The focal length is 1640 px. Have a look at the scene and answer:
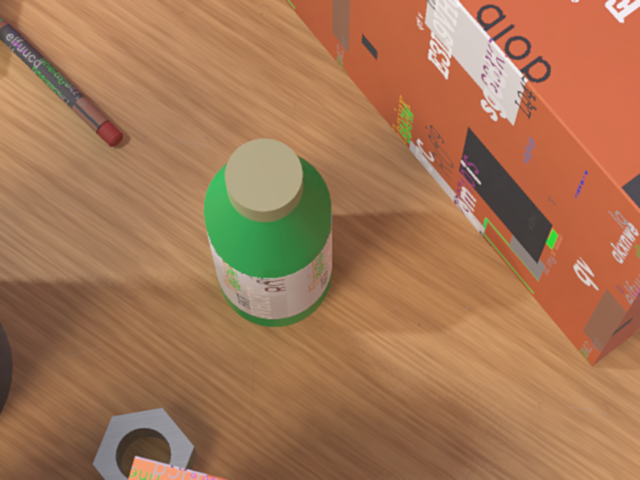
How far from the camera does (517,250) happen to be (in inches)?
28.62

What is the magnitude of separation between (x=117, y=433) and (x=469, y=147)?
0.20 metres

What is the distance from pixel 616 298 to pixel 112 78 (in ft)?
0.90

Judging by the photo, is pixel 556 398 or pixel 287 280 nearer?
pixel 287 280

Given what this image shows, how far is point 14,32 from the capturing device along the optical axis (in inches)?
30.96

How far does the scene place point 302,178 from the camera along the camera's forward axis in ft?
2.09

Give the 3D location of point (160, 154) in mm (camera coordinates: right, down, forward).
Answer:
(-76, -41, 775)

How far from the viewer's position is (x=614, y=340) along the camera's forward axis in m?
0.71

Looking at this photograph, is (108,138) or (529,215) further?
(108,138)

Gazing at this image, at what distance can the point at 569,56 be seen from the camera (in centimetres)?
59.2

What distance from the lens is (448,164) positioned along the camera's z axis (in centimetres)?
73.5

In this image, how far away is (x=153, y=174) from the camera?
0.77 metres

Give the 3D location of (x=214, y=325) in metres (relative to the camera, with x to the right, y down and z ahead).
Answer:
(-0.048, 0.039, 0.749)

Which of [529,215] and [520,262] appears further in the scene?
[520,262]

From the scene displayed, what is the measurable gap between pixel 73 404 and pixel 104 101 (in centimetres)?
14.8

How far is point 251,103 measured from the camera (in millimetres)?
783

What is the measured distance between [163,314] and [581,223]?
213 mm
